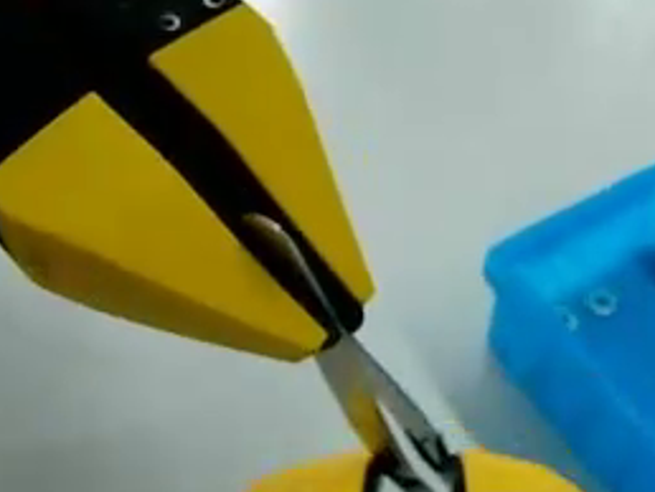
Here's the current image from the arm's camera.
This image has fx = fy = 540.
Does pixel x=204, y=214 lie farther from the camera than pixel x=531, y=67?

Nope

Which of the two, pixel x=255, y=171 or pixel x=371, y=183, is further from the camera?

Pixel x=371, y=183 is deeper.

Tell me by how much pixel x=288, y=427 is farther from the camera than pixel x=242, y=64. Report lengths in meters.

Something like 0.129 metres.

How far does pixel x=255, y=171 sit from pixel x=371, y=183 in meters?

Looks like 0.230 metres.

Along the viewing direction, how far away is pixel x=394, y=97 in meters?

I'd say 0.358 metres.

If I drew a straight line from pixel x=242, y=64 to pixel x=204, y=214, how long would it be in meters?

Around 0.024 metres.

I want to know how far pixel x=531, y=67 is from pixel x=394, y=97. Report lengths in meters.

Looks like 0.119 metres.

